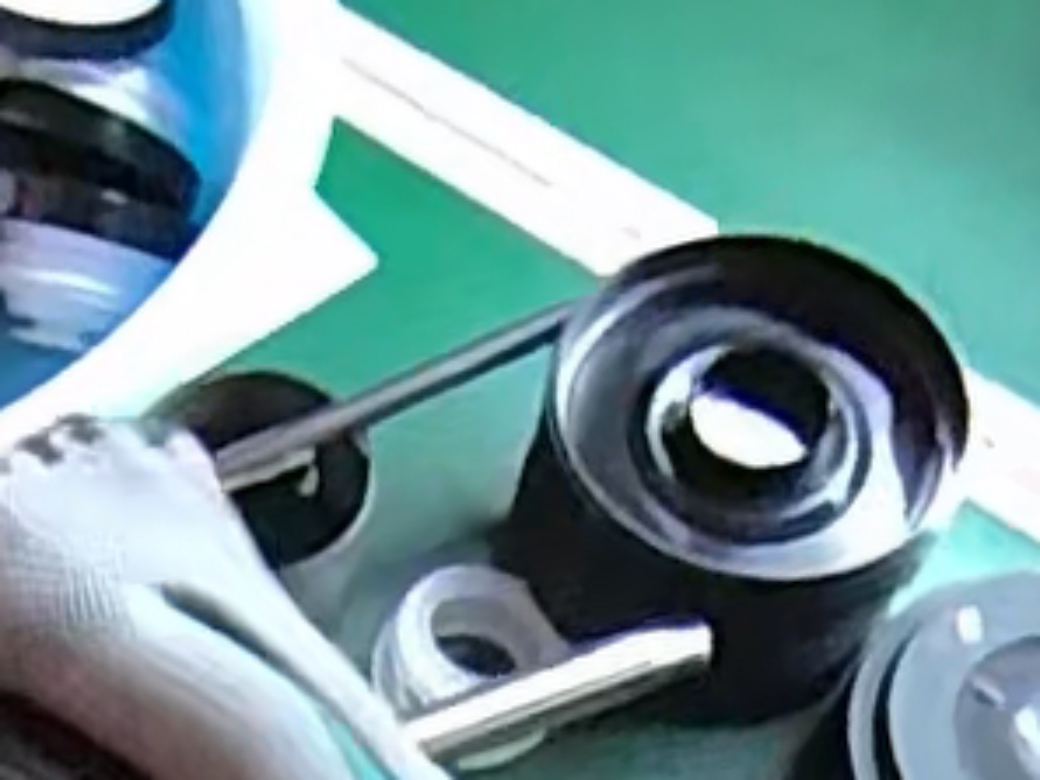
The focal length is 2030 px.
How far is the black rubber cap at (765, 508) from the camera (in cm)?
62.6
